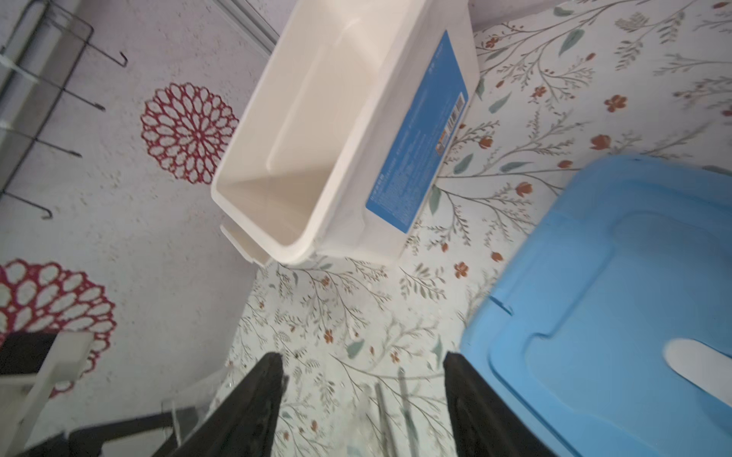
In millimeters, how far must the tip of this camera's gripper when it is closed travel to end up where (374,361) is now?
250

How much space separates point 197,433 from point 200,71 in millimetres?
584

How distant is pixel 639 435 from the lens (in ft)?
0.573

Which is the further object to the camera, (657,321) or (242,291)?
(242,291)

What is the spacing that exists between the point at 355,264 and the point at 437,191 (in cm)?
15.3

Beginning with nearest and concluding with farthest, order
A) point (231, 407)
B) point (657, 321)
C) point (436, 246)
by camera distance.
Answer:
point (231, 407) < point (657, 321) < point (436, 246)

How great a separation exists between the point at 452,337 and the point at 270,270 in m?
0.356

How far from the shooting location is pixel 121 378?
44.0 cm

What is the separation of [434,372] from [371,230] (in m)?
0.158

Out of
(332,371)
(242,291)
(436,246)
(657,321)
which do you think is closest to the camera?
(657,321)

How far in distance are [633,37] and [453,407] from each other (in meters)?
0.376

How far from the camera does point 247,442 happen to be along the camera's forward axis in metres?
0.071

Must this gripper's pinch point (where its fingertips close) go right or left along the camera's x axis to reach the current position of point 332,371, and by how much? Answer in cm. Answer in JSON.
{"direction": "left", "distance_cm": 4.0}

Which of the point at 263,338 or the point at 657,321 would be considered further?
the point at 263,338

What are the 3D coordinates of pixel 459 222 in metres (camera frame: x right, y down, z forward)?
(0.115, 0.001, 0.306)

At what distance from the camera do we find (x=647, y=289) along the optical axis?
194 mm

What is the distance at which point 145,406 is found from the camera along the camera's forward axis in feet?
1.539

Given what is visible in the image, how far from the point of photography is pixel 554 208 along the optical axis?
244mm

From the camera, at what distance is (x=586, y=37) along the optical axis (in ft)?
0.932

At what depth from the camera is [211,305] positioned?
0.539 meters

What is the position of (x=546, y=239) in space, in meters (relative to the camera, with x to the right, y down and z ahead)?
(0.173, 0.015, 0.241)

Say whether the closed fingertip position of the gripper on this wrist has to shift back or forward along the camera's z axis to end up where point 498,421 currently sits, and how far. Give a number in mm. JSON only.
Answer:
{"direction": "back", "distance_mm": 32}

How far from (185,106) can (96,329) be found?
1.240ft

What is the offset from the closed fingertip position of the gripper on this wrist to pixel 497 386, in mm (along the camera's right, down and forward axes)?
(119, 85, 131)

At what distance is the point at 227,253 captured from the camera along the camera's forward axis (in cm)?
55.2

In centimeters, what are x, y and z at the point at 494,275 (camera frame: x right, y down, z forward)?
(13.7, 5.2, 26.8)

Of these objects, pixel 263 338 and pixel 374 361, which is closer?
pixel 374 361
